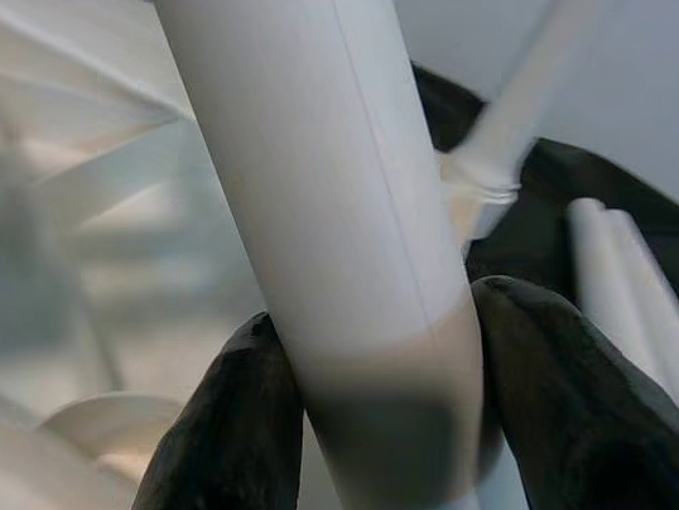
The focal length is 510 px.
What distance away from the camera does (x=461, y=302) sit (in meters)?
0.080

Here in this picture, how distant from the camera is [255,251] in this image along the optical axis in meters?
0.077

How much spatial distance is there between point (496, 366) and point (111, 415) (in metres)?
0.105

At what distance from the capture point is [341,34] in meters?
0.068

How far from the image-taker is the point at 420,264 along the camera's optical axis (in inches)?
2.94

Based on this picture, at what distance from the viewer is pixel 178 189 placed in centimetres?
23.7

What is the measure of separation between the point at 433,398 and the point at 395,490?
0.057ft

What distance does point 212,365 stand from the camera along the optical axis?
75 mm

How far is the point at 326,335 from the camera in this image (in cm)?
7.5

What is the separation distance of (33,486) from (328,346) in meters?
0.084

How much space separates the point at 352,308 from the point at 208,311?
0.132 metres

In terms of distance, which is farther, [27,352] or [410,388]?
[27,352]

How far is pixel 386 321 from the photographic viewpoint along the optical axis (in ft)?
0.241

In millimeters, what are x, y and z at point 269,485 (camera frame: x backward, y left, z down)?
(-66, 9, 30)

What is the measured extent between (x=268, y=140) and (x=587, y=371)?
0.167 feet

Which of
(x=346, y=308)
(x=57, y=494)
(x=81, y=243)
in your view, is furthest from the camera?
(x=81, y=243)

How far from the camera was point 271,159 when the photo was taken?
0.228 feet

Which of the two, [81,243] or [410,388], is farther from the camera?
[81,243]

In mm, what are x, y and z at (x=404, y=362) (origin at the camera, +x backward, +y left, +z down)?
(-75, -9, 16)

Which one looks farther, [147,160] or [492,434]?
[147,160]

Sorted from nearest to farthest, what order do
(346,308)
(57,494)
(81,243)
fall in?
(346,308), (57,494), (81,243)

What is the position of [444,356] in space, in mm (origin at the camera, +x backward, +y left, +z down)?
(-77, -16, 15)

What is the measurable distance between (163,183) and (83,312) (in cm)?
8.8
